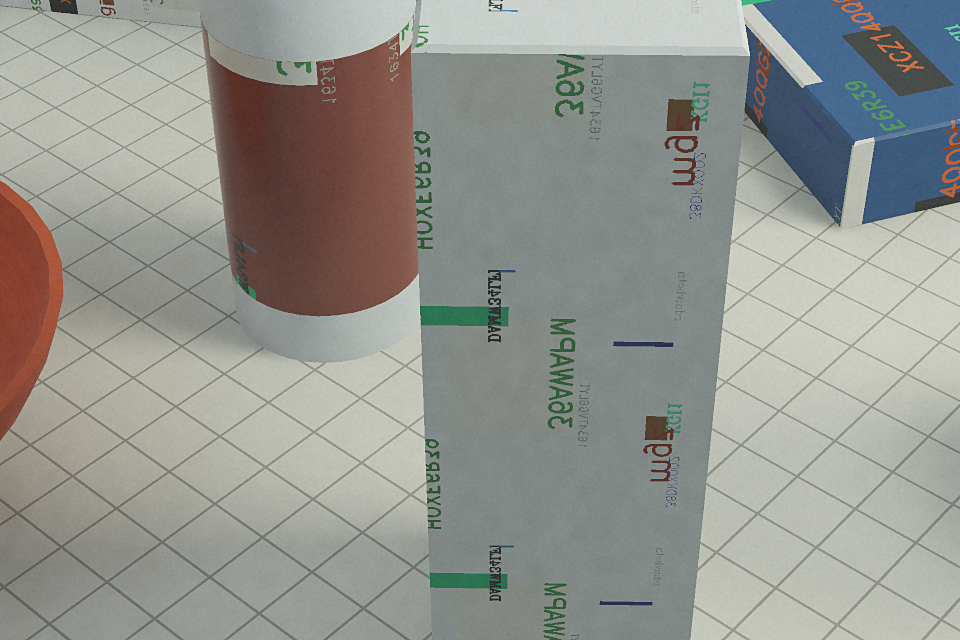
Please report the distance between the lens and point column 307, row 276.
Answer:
About 43.4 cm from the camera.
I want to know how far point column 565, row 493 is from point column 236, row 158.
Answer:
I get 17.2 cm.
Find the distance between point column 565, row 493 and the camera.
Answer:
The camera is 27.6 cm from point column 565, row 493.
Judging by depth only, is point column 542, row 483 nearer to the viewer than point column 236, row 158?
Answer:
yes
